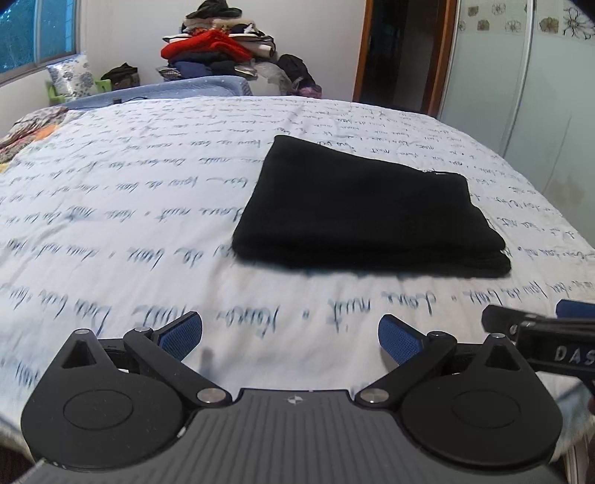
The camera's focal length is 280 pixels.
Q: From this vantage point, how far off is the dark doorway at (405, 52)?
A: Looks like 116.7 inches.
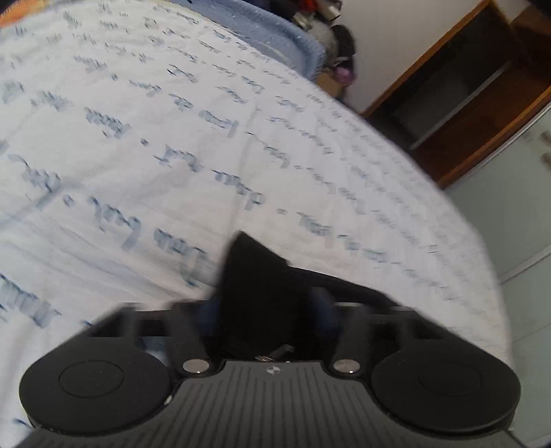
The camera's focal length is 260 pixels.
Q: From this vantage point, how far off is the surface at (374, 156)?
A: Looks like 16.8 inches.
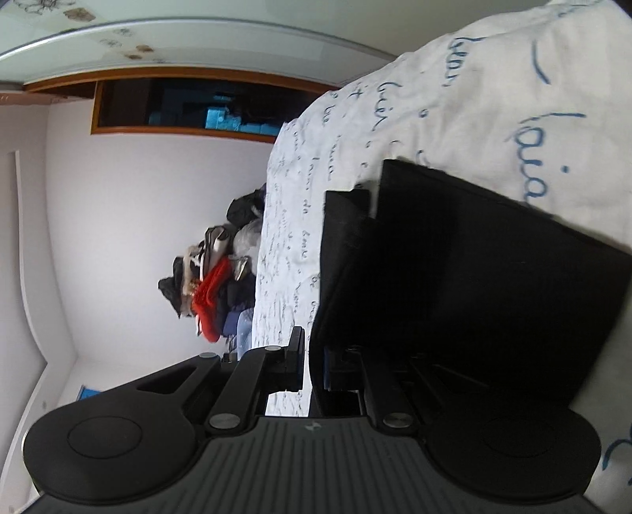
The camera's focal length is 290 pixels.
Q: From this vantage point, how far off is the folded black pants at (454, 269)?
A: Looks like 4.0 inches.
